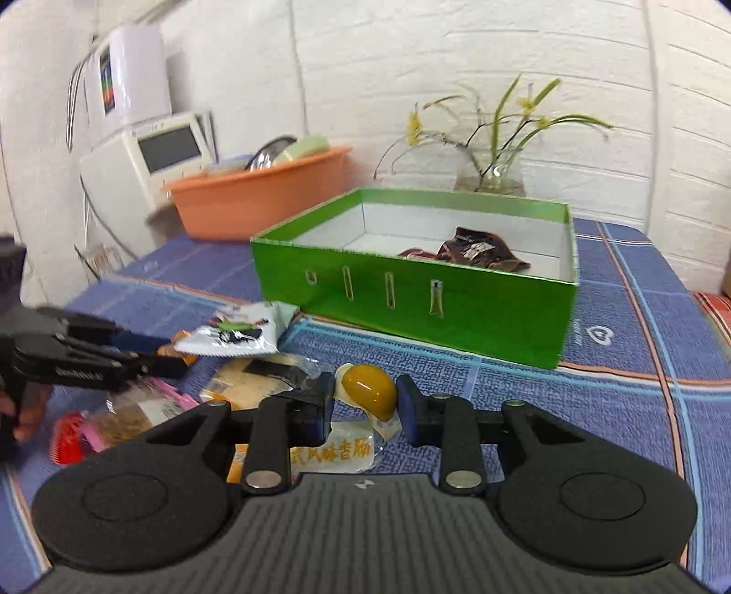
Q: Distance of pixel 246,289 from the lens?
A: about 377 mm
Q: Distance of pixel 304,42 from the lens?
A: about 537 mm
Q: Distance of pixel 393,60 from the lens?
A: about 498 mm
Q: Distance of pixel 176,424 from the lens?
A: about 72 mm
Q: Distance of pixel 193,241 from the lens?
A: about 589 mm
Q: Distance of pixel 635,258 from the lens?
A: about 348 mm
